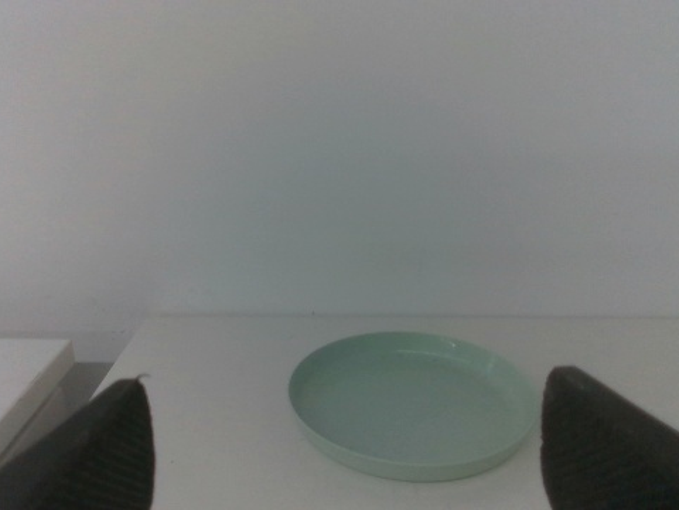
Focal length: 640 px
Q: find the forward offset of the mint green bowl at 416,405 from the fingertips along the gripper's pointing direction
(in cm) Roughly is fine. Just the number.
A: 32
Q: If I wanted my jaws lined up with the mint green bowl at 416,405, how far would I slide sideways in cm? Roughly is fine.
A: right: 7
